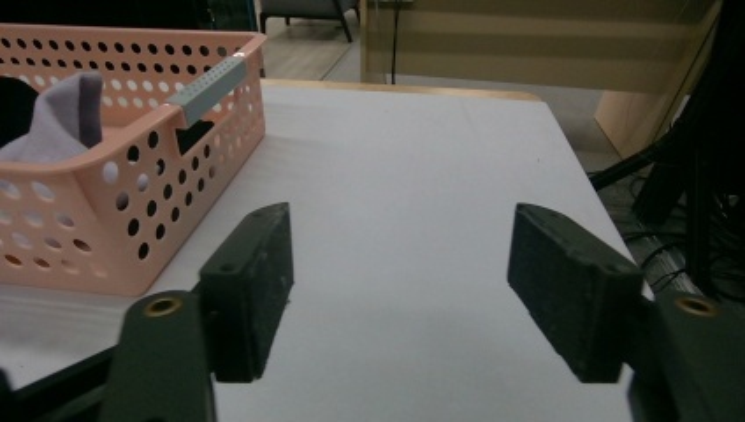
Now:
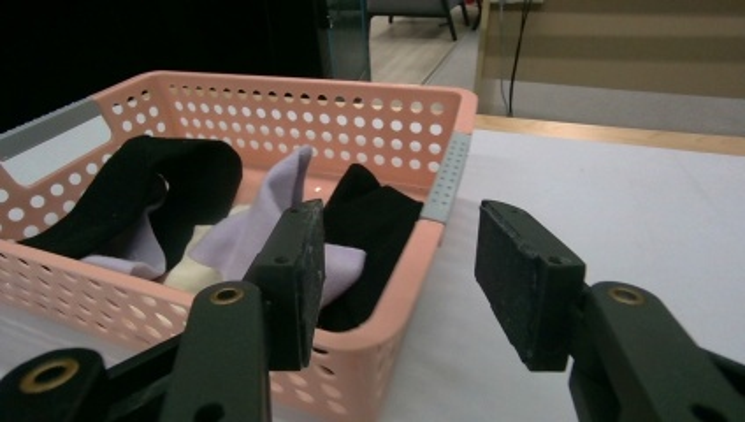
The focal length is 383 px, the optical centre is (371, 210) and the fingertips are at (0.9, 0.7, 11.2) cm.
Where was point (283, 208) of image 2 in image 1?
[68, 127]
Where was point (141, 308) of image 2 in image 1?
out of view
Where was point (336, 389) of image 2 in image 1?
[85, 243]
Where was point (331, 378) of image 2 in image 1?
[73, 230]
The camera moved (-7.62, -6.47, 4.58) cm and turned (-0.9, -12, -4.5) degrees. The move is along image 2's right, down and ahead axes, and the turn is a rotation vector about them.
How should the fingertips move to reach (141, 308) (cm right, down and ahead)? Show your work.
In image 1: out of view, so can't triangulate
Estimated depth ≈ 15.6 cm
Right of the camera = (x - centre x) · depth / focal length = (141 - 371) · 15.6 / 383 = -9.4 cm
Down from the camera = (y - centre y) · depth / focal length = (308 - 210) · 15.6 / 383 = 4.0 cm
From the fingertips = (right, down, depth) - fingertips = (-9.4, 4.0, 15.6) - (0.9, 0.7, 11.2) = (-10.3, 3.3, 4.4) cm
Would the fingertips close on that exact spot? no
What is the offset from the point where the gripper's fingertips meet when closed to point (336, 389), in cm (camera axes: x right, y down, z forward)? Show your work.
In image 1: (85, 243)
Lens distortion: small
Without the rotation = (85, 243) rotated by (0.9, 12, 4.5) degrees = (193, 216)
Parallax in y = 216 - 389 = -173 px
Pixels from centre = 216 - 210 = 6 px
Depth = (focal length · move down - pixels from centre · move ahead) / parallax = (383 · (-6.47) - 6 · 4.58) / (-173) = (-2478.01 - 27.48) / (-173) = -2505.49 / (-173) = 14.5 cm
Right of the camera = (x - centre x) · depth / focal length = (336 - 371) · 14.5 / 383 = -1.3 cm
Down from the camera = (y - centre y) · depth / focal length = (389 - 210) · 14.5 / 383 = 6.8 cm
From the fingertips = (right, down, depth) - fingertips = (-1.3, 6.8, 14.5) - (0.9, 0.7, 11.2) = (-2.2, 6.1, 3.3) cm
Would the fingertips close on that exact spot? no
